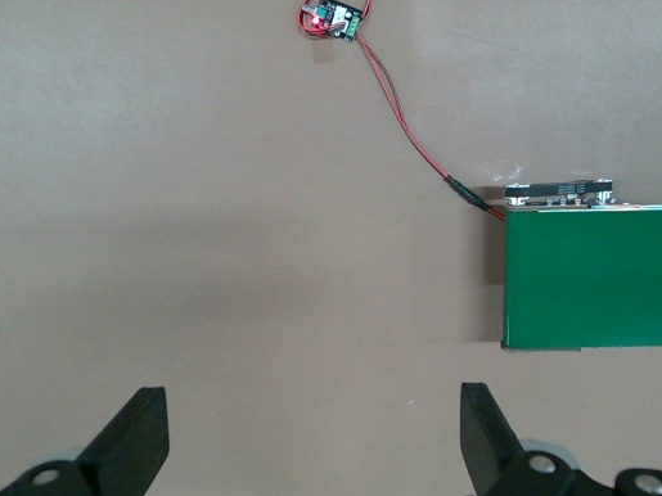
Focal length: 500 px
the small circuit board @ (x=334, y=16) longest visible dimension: 5.2 centimetres
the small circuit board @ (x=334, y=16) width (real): 3.5 centimetres
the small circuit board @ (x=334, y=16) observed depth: 53.9 centimetres
